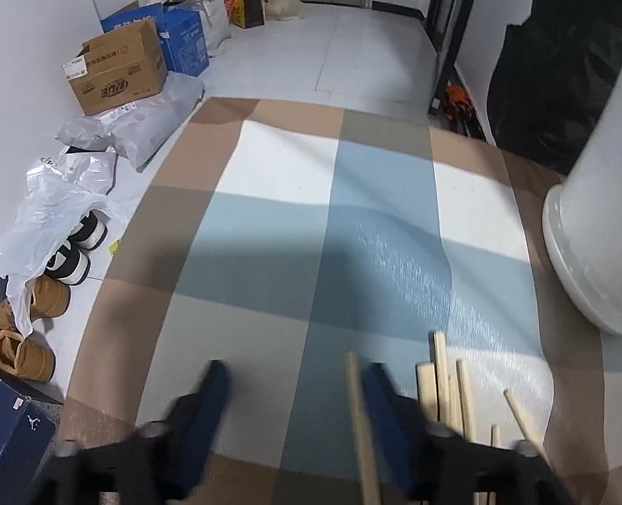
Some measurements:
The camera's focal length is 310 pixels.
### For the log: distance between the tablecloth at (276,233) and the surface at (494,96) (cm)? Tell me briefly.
distance from the tablecloth at (276,233) to the surface at (494,96) is roughly 53.8 cm

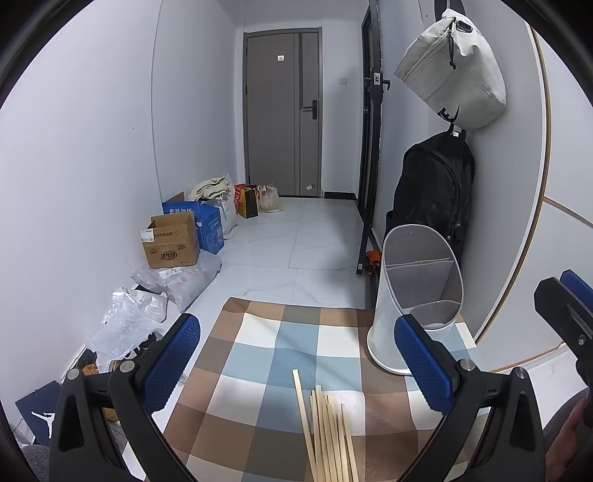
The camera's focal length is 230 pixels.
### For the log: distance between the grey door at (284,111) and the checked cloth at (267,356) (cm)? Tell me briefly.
distance from the grey door at (284,111) to the checked cloth at (267,356) is roughly 242.8 cm

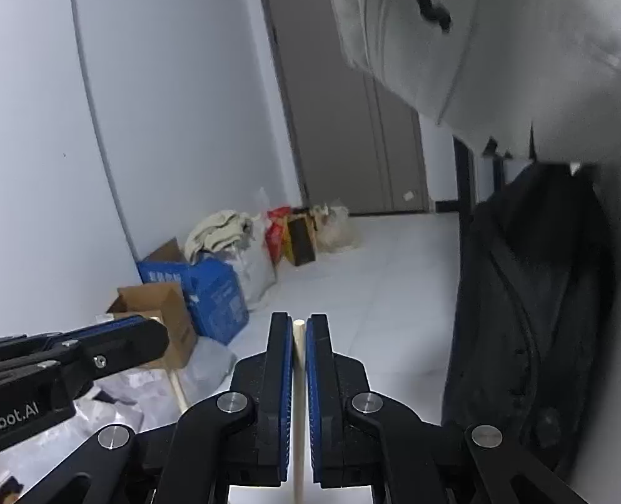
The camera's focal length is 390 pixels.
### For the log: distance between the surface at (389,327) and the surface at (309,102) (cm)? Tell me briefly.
distance from the surface at (389,327) to the surface at (309,102) is roughly 158.4 cm

